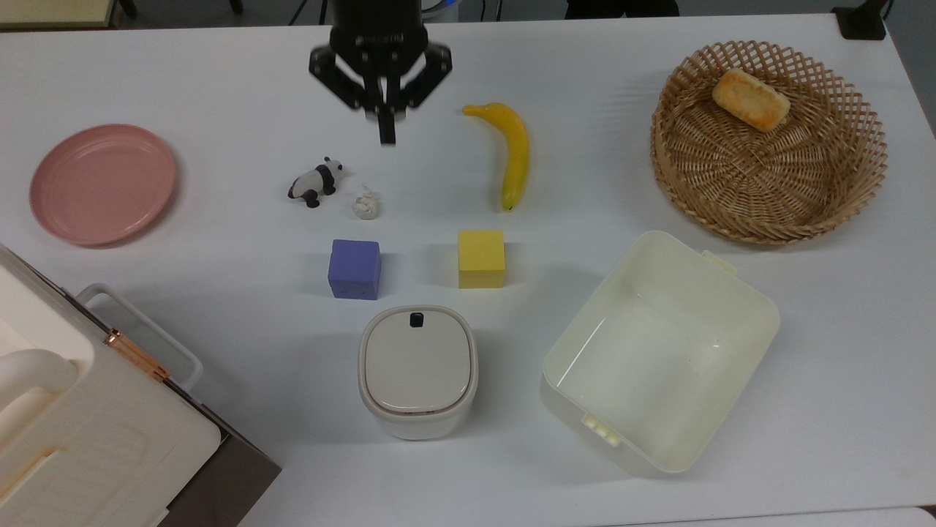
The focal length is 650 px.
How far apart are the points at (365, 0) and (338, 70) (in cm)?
9.9
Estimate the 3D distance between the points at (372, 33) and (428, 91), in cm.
8.8
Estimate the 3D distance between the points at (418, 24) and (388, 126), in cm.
11.0
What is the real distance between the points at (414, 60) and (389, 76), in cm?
2.6
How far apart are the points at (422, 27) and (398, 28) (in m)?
0.036
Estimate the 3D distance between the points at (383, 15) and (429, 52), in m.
0.070
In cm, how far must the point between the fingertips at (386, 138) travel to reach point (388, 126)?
2.6
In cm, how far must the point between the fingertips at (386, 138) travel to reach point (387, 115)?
3.7
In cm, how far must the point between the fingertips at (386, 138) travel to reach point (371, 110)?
4.5
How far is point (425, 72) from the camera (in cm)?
58.6
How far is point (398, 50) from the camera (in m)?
0.555
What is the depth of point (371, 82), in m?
0.573
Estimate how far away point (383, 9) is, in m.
0.504
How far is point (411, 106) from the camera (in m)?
0.601
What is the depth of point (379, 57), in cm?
56.1
